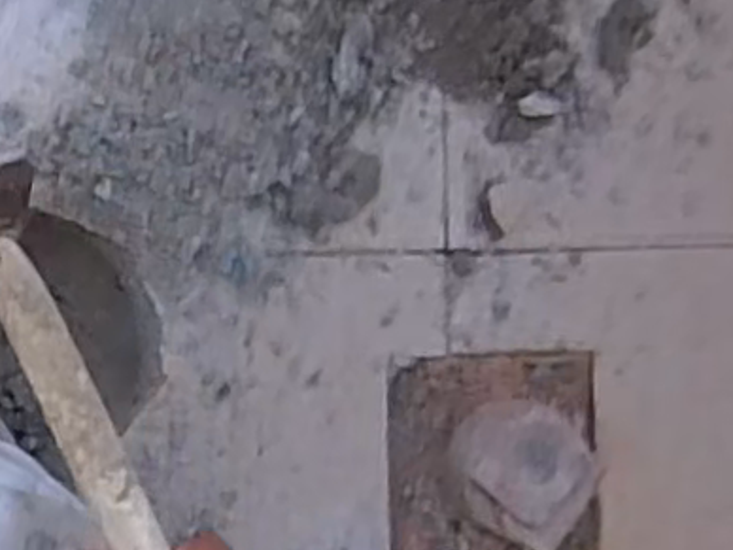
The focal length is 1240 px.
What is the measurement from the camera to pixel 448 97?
1.933 ft

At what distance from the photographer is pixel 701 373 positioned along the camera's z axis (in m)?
0.63

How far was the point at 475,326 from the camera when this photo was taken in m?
0.59

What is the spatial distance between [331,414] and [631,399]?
0.485 ft

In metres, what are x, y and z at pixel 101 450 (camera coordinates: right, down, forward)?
(-0.097, 0.064, 0.444)

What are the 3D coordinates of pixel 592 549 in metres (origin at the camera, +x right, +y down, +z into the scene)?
(0.104, 0.129, 0.614)

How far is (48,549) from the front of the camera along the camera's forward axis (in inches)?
20.57

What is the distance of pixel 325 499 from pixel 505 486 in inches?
3.16

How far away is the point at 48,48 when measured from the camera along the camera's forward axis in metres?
0.52

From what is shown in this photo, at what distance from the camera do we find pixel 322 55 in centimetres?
55.9

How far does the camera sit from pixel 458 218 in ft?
1.94

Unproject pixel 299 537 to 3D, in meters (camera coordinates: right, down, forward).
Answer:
(-0.031, 0.118, 0.566)

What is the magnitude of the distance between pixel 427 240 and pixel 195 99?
5.04 inches

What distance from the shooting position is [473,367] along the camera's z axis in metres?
0.59

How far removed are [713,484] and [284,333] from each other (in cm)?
22.6

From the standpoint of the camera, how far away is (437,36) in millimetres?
581
